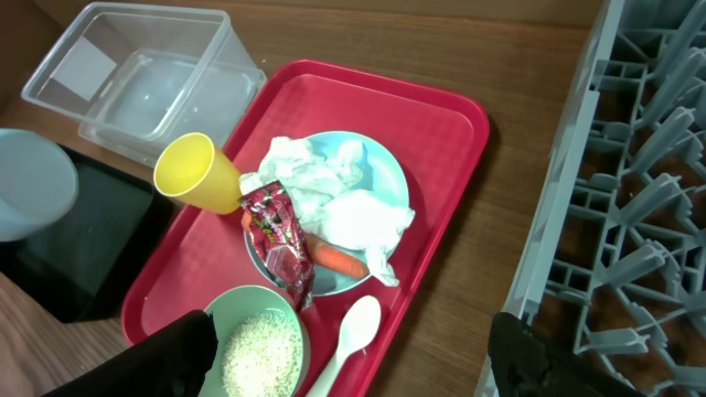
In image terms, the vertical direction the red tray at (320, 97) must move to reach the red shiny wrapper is down.
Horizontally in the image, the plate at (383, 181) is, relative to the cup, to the right.
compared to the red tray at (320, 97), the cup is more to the left in this shot.
